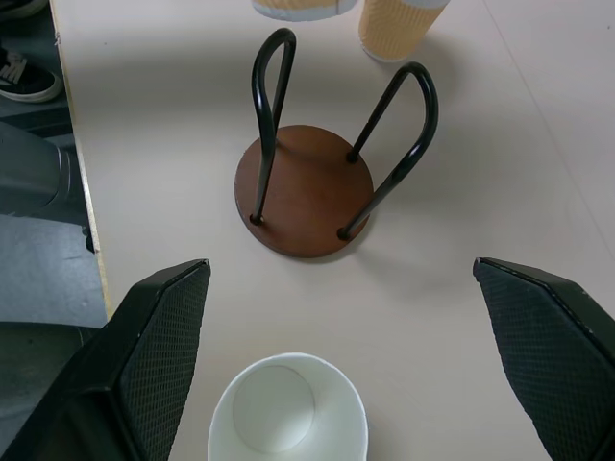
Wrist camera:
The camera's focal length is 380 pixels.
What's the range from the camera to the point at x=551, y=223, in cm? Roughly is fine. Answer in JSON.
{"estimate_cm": 33}
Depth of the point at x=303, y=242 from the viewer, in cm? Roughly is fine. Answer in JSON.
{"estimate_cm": 28}
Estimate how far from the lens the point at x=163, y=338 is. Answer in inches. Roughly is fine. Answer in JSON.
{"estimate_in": 3}
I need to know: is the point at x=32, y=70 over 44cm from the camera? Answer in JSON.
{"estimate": true}
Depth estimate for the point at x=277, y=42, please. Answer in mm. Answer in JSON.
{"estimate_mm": 172}
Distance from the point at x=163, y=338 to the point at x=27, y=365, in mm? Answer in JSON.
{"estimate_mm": 402}
